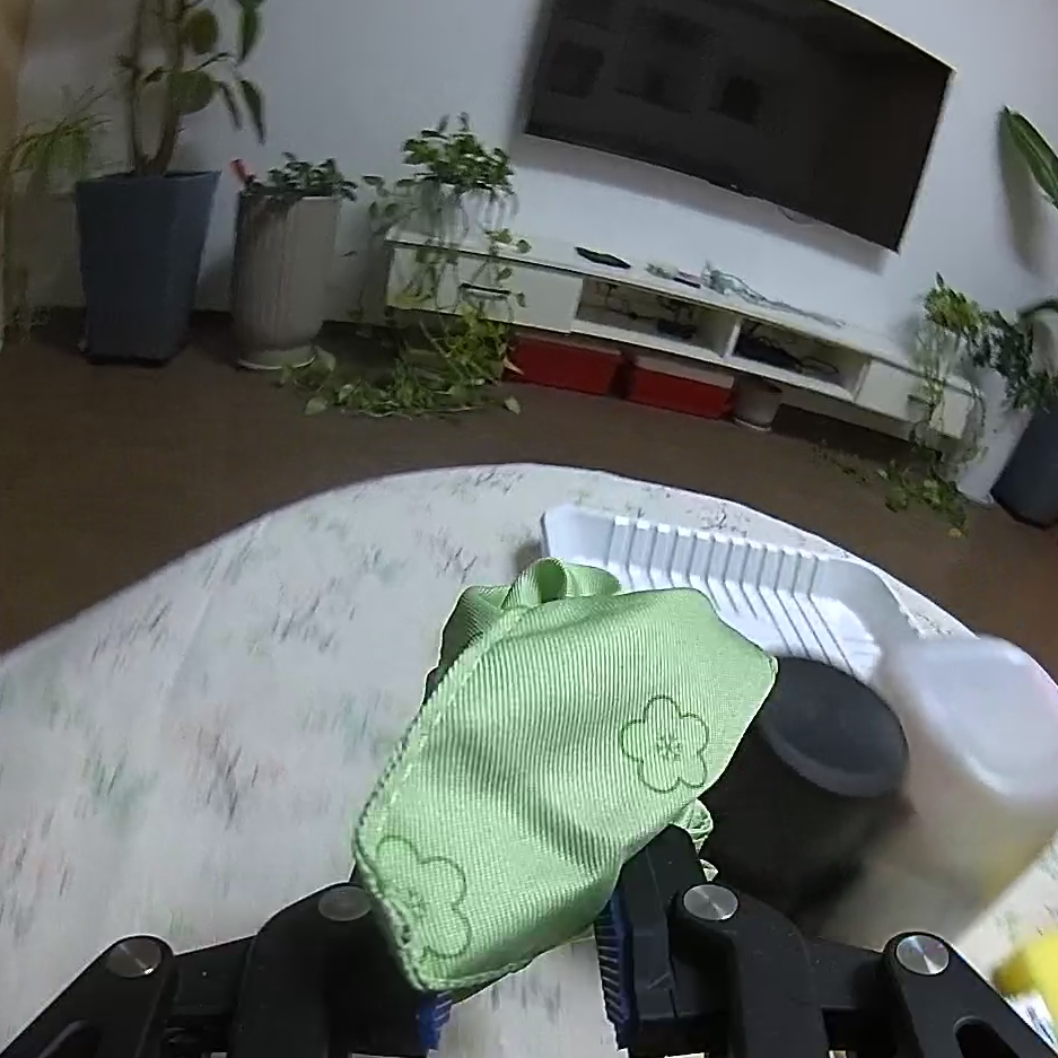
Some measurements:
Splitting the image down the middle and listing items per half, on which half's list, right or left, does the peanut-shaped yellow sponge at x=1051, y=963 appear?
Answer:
right
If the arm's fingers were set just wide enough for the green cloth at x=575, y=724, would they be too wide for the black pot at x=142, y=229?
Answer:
no
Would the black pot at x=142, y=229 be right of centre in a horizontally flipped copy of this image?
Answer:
yes
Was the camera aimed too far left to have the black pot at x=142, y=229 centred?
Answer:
no
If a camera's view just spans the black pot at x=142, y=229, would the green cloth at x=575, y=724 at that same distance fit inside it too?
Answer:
yes
